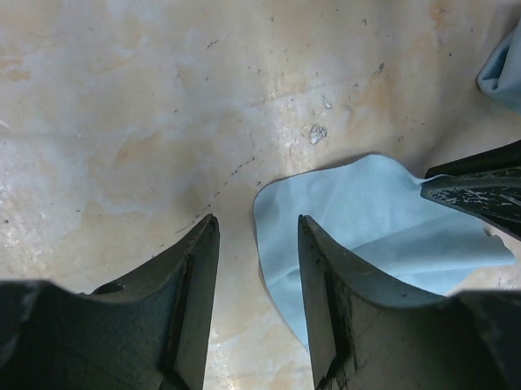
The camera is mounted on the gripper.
[request] Tell me how far into the scene the light blue cloth near (368, 204) sits, measured from the camera.
[reply] Around 0.179 m.
[request] To get my fingers lined up with the light blue cloth near (368, 204), which way and how far do I move sideways?
[reply] From here, 0.057 m right.
